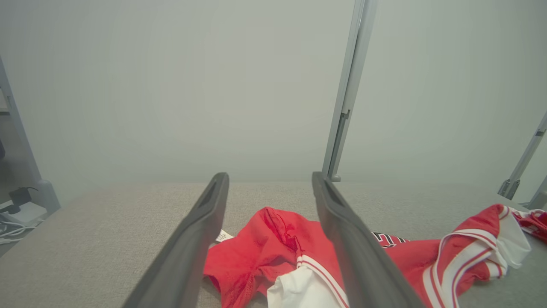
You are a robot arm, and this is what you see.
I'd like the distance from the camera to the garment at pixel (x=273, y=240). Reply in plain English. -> The garment at pixel (x=273, y=240) sits 260 mm from the camera.
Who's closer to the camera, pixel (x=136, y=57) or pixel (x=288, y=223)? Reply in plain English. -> Of pixel (x=136, y=57) and pixel (x=288, y=223), the shallower in depth is pixel (x=288, y=223).
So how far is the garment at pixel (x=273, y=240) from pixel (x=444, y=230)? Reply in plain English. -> The 3D distance between the garment at pixel (x=273, y=240) and pixel (x=444, y=230) comes to 321 mm.
